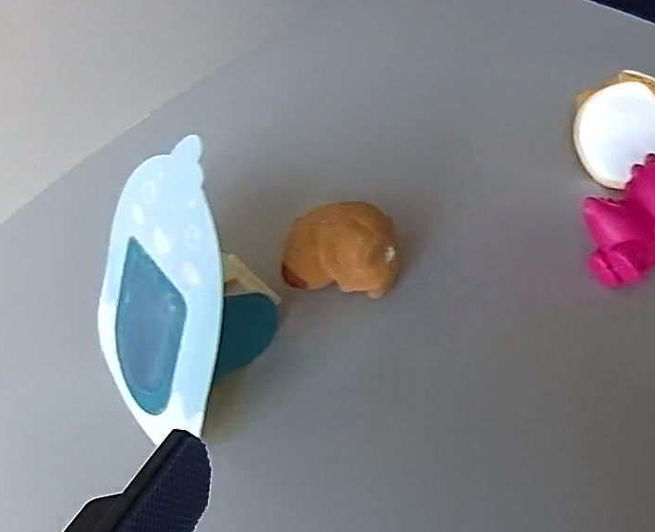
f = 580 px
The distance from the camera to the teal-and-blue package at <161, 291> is 17.9 centimeters.
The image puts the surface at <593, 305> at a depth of 20.7 centimeters.
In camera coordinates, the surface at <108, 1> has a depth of 28.1 centimeters.
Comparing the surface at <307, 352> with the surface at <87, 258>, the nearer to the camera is the surface at <307, 352>.
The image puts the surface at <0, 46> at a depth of 24.7 centimeters.
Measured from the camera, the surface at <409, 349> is 20.7 centimeters away.
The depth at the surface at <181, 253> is 16.9 centimeters.
